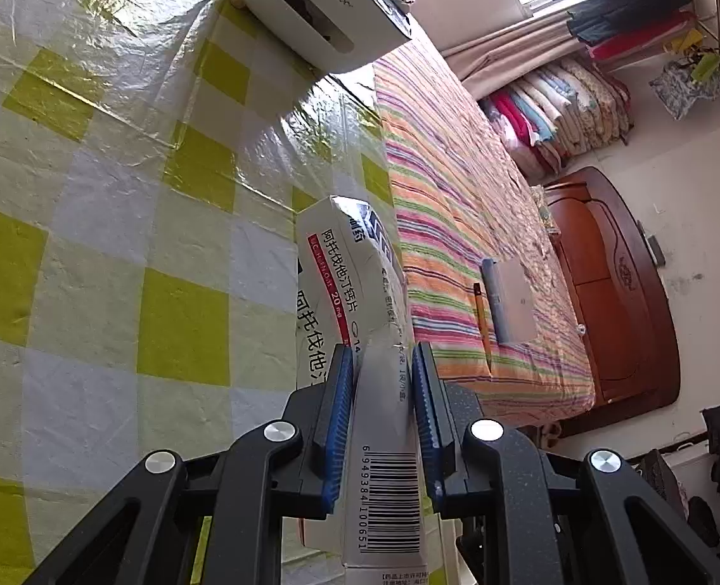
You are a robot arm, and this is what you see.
Question: Estimate depth: the spot at (595,310). Give it in m. Leave out the unit.
Answer: 2.06

Question: What distance separates the spot at (606,139) from the camera in m? Leave out the unit.
Answer: 2.37

Question: What's the camera depth reading for the spot at (635,247) in m? Leave out the unit.
Answer: 2.06

Question: Estimate the distance between the camera and the spot at (94,278). Give it in m. Leave out the unit.
Answer: 0.16

Question: What's the range from the camera to the spot at (514,360) in m? Leave out the unit.
Answer: 0.66

